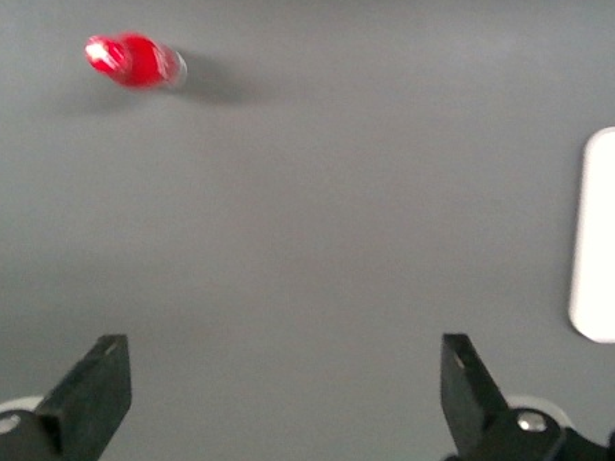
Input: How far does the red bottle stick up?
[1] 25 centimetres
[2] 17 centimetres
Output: [2] 17 centimetres
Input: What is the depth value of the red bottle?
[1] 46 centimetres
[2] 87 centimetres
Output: [1] 46 centimetres
